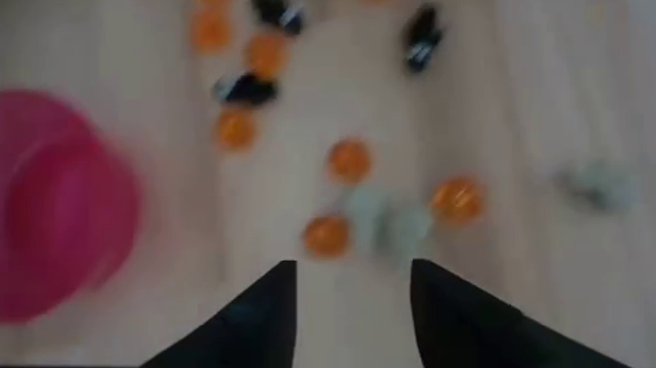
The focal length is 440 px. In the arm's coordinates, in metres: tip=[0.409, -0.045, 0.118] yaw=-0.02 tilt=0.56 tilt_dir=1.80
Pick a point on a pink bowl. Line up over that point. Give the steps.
Pink bowl: pixel (26, 200)
Going straight down, the gripper lands at: (366, 281)
Gap right in the image ≈ -0.201 m
Gap up in the image ≈ 0.047 m
Image right, in the arm's axes = (cos(yaw), sin(yaw)) = (cos(-0.02), sin(-0.02)) = (1.000, -0.020)
Image up, in the arm's axes = (-sin(yaw), cos(yaw)) = (0.020, 1.000)
Move = gap right * image right + gap up * image up = -0.201 * (1.000, -0.020) + 0.047 * (0.020, 1.000) = (-0.200, 0.051) m
Target = tip + move = (0.409, -0.045) + (-0.200, 0.051) = (0.209, 0.006) m
Length of the move = sqrt((-0.200)^2 + 0.051^2) = 0.206 m
Lined up before moving (within 0.02 m)? 0.206 >= 0.02, so no
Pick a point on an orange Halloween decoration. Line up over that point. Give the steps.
Orange Halloween decoration: pixel (459, 196)
Going straight down, the gripper lands at: (366, 281)
Gap right in the image ≈ 0.047 m
Gap up in the image ≈ 0.043 m
Image right, in the arm's axes = (cos(yaw), sin(yaw)) = (cos(-0.02), sin(-0.02)) = (1.000, -0.020)
Image up, in the arm's axes = (-sin(yaw), cos(yaw)) = (0.020, 1.000)
Move = gap right * image right + gap up * image up = 0.047 * (1.000, -0.020) + 0.043 * (0.020, 1.000) = (0.048, 0.042) m
Target = tip + move = (0.409, -0.045) + (0.048, 0.042) = (0.457, -0.003) m
Length of the move = sqrt(0.048^2 + 0.042^2) = 0.064 m
Lined up before moving (within 0.02 m)? 0.064 >= 0.02, so no
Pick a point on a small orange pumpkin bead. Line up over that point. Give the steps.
Small orange pumpkin bead: pixel (351, 163)
Going straight down, the gripper lands at: (366, 281)
Gap right in the image ≈ -0.006 m
Gap up in the image ≈ 0.063 m
Image right, in the arm's axes = (cos(yaw), sin(yaw)) = (cos(-0.02), sin(-0.02)) = (1.000, -0.020)
Image up, in the arm's axes = (-sin(yaw), cos(yaw)) = (0.020, 1.000)
Move = gap right * image right + gap up * image up = -0.006 * (1.000, -0.020) + 0.063 * (0.020, 1.000) = (-0.005, 0.063) m
Target = tip + move = (0.409, -0.045) + (-0.005, 0.063) = (0.404, 0.018) m
Length of the move = sqrt((-0.005)^2 + 0.063^2) = 0.063 m
Lined up before moving (within 0.02 m)? 0.063 >= 0.02, so no
